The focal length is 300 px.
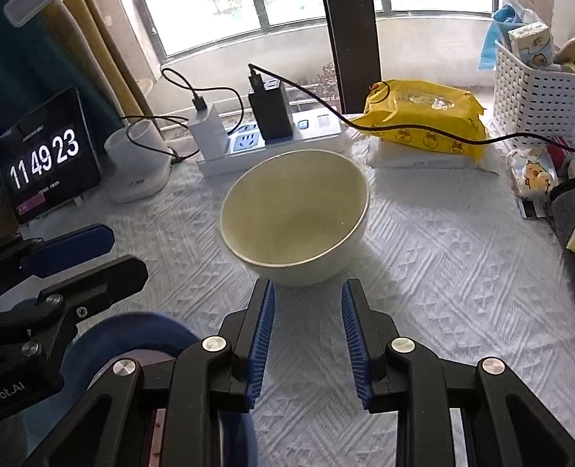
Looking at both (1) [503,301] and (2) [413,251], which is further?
(2) [413,251]

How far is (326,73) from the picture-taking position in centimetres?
160.5

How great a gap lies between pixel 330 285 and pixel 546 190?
22.8 centimetres

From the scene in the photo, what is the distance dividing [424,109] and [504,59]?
12.7cm

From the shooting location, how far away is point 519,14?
185 mm

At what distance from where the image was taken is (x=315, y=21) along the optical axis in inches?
58.53

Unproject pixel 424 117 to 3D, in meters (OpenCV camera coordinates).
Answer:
(0.134, -0.112, 0.259)

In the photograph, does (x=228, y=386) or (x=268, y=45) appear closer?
(x=228, y=386)

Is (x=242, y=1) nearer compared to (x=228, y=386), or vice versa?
(x=228, y=386)

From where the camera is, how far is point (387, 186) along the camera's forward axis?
29.7 cm

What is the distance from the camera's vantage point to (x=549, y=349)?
15.3 centimetres

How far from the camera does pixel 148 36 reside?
4.983ft

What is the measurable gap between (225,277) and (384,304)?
0.15 metres

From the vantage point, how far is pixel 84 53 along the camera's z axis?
306 millimetres

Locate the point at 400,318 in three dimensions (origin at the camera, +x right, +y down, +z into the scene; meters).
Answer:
(0.085, 0.067, 0.215)

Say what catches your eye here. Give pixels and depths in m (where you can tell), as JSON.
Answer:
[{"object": "blue dish", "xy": [144, 329], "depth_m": 0.178}, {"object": "white basket", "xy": [539, 101], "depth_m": 0.205}, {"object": "yellow wipes pack", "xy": [425, 121], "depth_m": 0.260}, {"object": "power strip", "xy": [263, 143], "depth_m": 0.355}, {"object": "tablet clock", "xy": [46, 160]}, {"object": "cream bowl", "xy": [295, 215], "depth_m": 0.288}]

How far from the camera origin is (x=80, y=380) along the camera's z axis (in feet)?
0.55

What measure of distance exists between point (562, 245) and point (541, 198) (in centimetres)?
5.5
